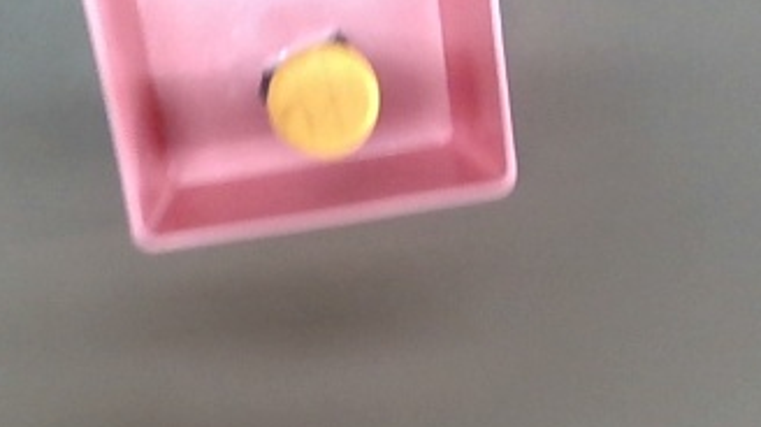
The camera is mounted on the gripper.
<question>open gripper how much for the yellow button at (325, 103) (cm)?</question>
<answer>3.9 cm</answer>
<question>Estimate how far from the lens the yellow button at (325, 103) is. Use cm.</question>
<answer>31.3 cm</answer>
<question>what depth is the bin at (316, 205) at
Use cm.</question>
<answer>34.8 cm</answer>
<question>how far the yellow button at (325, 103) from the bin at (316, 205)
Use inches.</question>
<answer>1.9 in</answer>
